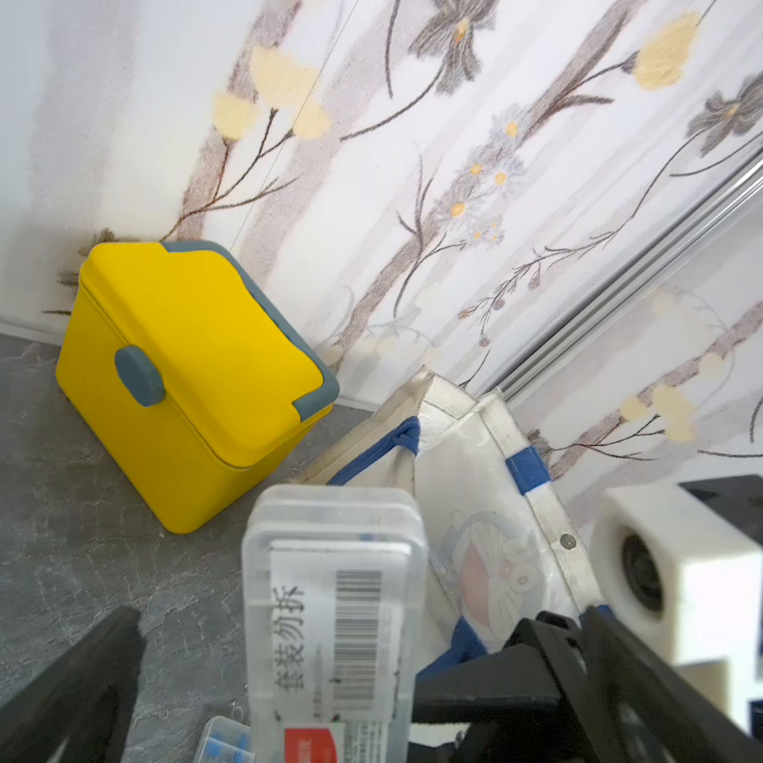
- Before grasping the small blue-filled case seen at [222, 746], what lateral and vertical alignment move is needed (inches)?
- I'd say 4.1 in left and 11.2 in down.
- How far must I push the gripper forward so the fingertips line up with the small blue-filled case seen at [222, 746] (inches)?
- Roughly 4.3 in.
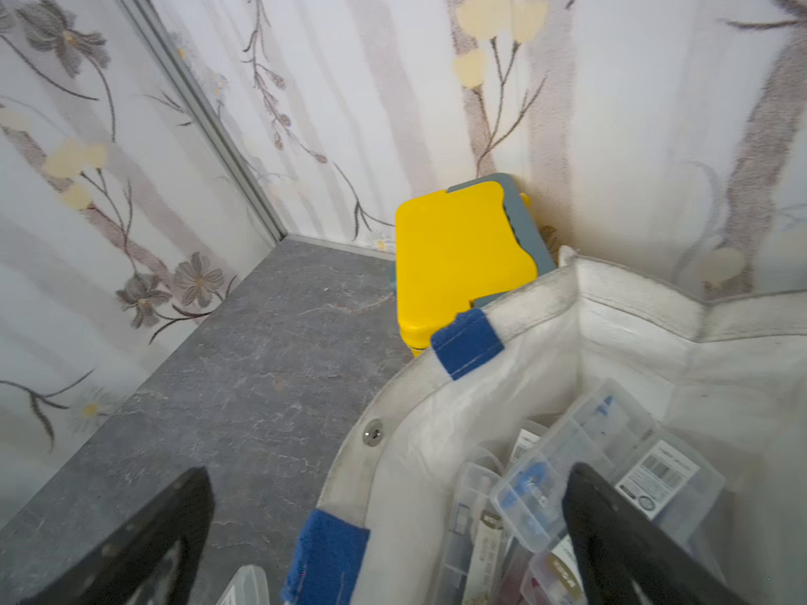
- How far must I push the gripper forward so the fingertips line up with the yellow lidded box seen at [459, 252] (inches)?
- Roughly 11.9 in.
